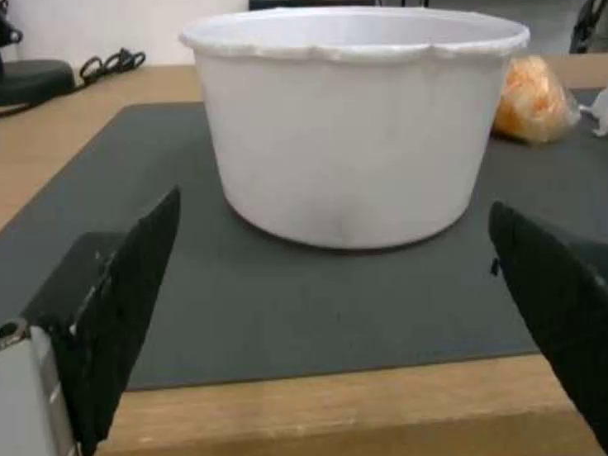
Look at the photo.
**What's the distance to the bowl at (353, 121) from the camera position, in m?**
0.207

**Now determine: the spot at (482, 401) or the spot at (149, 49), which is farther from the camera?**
spot at (149, 49)

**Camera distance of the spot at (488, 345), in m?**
0.193

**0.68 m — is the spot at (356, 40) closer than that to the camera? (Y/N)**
Y

